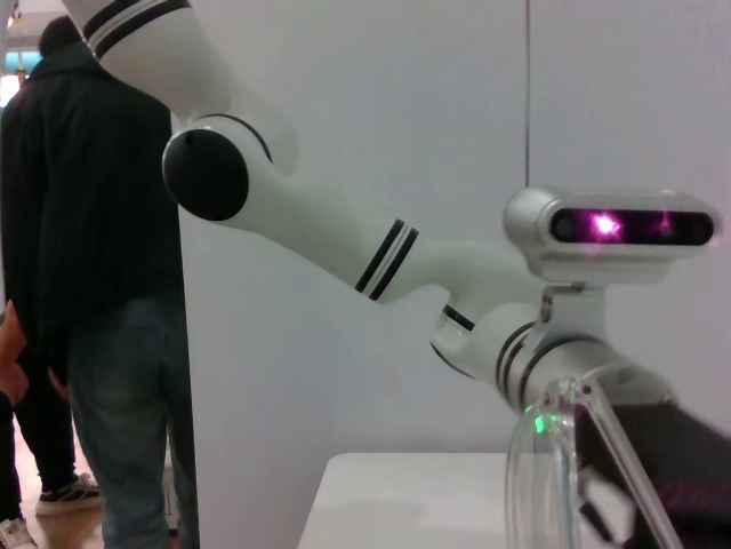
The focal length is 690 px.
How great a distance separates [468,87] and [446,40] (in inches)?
2.03

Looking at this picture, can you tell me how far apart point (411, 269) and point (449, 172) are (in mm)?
280

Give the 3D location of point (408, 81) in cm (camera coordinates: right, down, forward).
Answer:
(3.6, -19.9, 70.9)

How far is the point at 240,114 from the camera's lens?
1.489 feet

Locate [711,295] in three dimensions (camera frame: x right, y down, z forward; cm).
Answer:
(35.5, 2.0, 73.5)

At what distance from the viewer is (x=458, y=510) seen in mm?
628

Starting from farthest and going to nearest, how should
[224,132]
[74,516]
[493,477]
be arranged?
[74,516] > [493,477] > [224,132]

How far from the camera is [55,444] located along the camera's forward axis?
5.984 ft

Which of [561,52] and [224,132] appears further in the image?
[561,52]

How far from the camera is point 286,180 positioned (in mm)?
445

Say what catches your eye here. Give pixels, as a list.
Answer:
- person [104, 287]
- clear glasses [562, 482]

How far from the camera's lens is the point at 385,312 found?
2.465 ft

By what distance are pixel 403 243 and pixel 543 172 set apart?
310mm

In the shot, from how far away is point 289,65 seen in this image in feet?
2.335

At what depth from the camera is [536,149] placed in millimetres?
716

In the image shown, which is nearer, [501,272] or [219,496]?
[501,272]

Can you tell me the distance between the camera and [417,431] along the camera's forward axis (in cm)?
76.9

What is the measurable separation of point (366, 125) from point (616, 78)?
0.256 m
